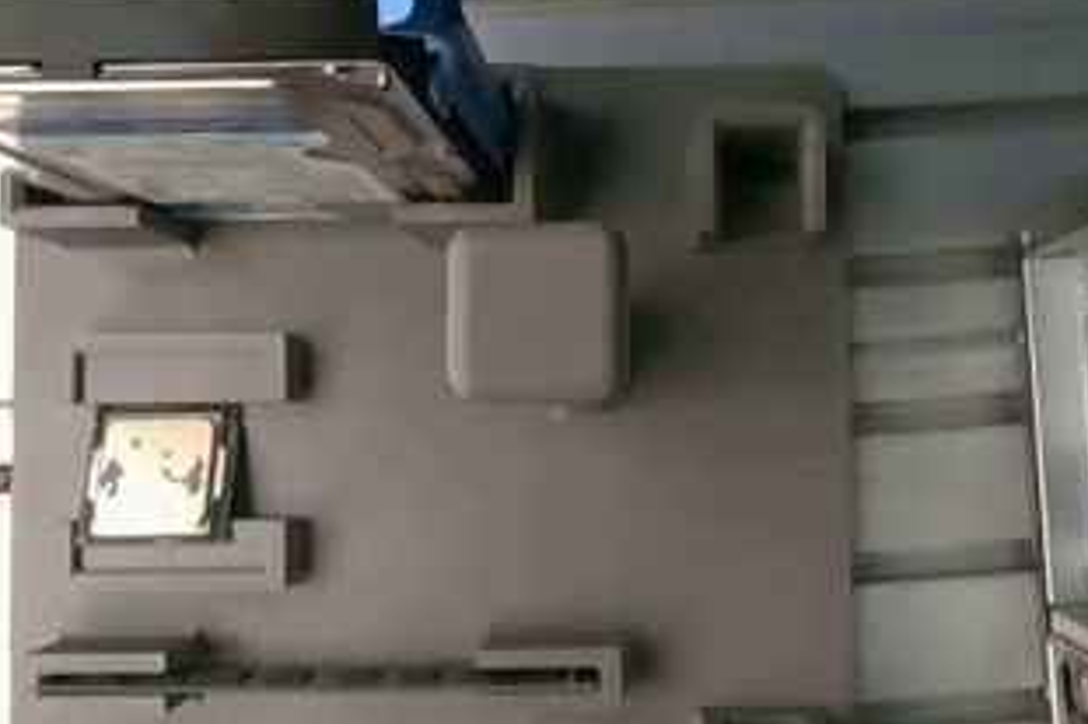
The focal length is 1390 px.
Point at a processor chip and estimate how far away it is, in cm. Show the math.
Location: (159, 487)
Edges: (89, 475), (232, 475)
Size in the image = 232 - 89 = 143 px
Physical size ~ 3.6 cm
Distance from the camera = focal length * physical size / size in the image = 1390 * 3.6 / 143 = 35.0 cm
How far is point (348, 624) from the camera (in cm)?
35.6
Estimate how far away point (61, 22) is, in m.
0.216
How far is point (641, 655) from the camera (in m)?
0.359
